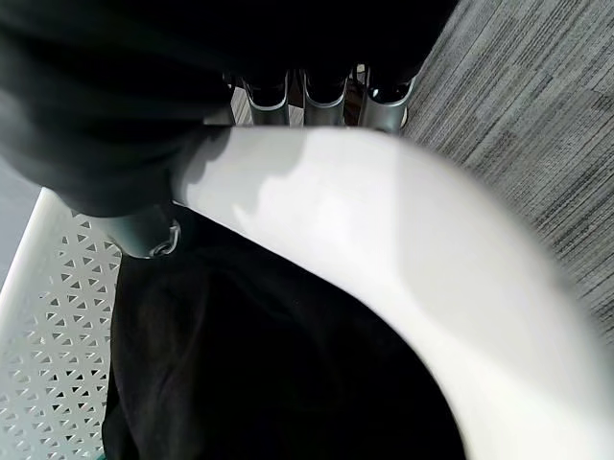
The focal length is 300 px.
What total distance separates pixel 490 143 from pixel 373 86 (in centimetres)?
73.6

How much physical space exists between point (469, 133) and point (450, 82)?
6.22 inches

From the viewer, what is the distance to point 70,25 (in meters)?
0.04

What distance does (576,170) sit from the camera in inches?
21.59

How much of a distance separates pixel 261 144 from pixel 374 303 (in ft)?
0.15

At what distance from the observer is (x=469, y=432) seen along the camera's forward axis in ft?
0.23

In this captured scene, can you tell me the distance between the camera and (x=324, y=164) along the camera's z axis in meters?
0.06

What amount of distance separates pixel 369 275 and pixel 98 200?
61 millimetres

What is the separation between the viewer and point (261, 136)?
0.07m

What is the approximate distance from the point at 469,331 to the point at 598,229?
2.231 ft

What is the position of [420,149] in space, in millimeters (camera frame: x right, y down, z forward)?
(26, -19, 61)

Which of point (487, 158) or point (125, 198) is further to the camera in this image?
point (487, 158)

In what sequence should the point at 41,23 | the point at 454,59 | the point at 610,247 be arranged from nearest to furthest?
the point at 41,23 → the point at 610,247 → the point at 454,59

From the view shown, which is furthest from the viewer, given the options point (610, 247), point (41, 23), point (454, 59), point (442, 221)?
point (454, 59)

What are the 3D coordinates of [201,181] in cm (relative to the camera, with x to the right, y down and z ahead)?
(-2.5, -1.7, 8.5)

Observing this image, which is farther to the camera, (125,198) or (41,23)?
(125,198)

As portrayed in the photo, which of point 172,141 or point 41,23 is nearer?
point 41,23

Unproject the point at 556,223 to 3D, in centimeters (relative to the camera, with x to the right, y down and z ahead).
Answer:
(49.9, -3.7, 56.8)

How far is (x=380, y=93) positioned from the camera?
9.7 centimetres

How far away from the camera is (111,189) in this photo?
0.211ft

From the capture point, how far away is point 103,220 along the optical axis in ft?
0.32

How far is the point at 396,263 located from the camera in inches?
2.42
